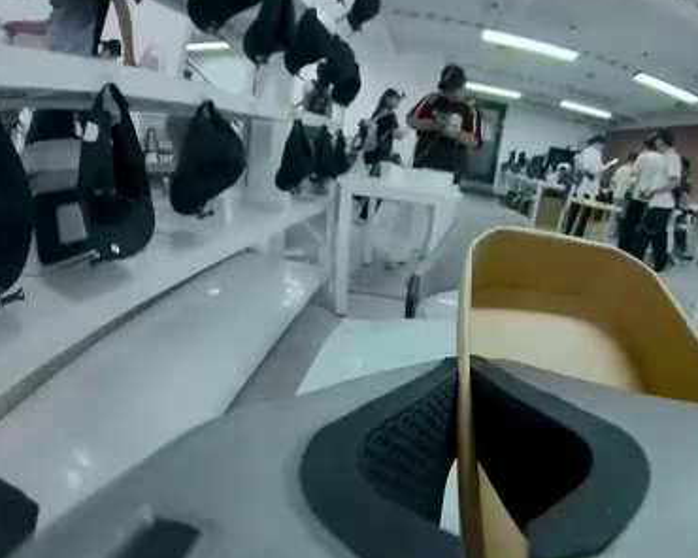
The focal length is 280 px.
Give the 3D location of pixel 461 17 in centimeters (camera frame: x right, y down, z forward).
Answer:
(117.2, -331.8, 249.8)

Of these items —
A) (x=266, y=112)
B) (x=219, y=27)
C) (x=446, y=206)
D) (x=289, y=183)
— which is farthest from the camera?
(x=446, y=206)

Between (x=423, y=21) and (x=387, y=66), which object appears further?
(x=387, y=66)

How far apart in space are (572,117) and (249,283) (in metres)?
5.716

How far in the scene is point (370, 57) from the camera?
12.965 ft

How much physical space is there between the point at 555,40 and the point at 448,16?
151.6 centimetres

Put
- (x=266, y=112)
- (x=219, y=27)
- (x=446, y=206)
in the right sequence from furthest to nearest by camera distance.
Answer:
(x=446, y=206), (x=266, y=112), (x=219, y=27)

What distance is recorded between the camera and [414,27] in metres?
3.055

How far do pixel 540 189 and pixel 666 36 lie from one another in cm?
275.0

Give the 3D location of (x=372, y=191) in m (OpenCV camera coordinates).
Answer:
(0.098, -0.408, 1.315)

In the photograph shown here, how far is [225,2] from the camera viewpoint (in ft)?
1.485

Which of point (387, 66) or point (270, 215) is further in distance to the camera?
point (387, 66)

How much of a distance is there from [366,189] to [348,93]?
520mm

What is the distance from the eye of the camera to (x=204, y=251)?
0.756 meters

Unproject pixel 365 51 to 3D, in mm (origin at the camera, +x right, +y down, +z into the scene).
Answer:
(3, -3734, 3937)

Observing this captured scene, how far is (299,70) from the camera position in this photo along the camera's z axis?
0.884 meters

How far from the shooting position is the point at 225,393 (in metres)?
0.995

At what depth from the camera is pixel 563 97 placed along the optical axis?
3.374 metres

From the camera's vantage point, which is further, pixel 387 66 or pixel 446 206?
pixel 387 66

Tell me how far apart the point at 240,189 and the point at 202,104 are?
127.4 cm

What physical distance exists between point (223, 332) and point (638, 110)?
260.82 inches

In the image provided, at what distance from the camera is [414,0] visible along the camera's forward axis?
7.918ft

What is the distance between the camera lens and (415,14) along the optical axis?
271.5cm
